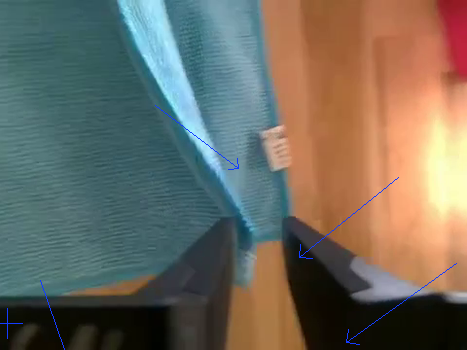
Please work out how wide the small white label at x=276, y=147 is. about 1.4 cm
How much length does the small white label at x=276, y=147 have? about 2.3 cm
